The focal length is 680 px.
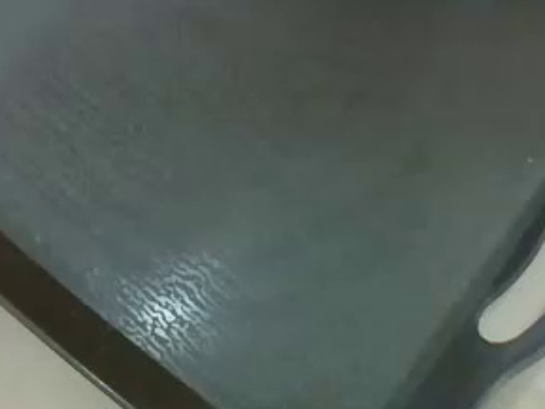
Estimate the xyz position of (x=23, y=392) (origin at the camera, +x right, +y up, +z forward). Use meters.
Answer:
(-0.098, -0.070, 0.247)

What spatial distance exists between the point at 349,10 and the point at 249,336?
148 mm

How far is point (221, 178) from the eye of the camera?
27.1 cm

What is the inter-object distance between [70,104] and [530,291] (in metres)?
0.20

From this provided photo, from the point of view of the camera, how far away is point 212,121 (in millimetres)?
277

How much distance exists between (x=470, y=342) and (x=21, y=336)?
17.6cm

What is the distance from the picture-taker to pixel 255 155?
0.899 ft

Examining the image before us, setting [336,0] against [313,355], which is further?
[336,0]

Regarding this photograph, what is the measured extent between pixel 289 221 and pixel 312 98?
0.05 metres

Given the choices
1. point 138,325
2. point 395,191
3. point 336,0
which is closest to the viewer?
point 138,325

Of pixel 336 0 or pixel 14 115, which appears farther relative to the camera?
pixel 336 0

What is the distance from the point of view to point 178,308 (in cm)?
25.6

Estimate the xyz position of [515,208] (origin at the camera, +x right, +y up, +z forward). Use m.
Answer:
(0.102, 0.000, 0.276)

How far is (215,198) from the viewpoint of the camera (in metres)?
0.27

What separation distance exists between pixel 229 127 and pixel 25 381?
0.423 ft

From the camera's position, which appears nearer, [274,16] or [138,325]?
[138,325]

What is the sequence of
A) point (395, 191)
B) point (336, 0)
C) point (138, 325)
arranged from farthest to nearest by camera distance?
point (336, 0) > point (395, 191) > point (138, 325)

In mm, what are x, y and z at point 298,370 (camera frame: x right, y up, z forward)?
(10, -62, 252)

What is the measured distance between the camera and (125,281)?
0.26 m

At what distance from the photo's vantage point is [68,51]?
0.931 feet

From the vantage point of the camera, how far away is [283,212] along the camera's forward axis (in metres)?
0.27

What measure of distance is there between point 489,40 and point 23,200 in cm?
21.3

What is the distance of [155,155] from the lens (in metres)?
0.27
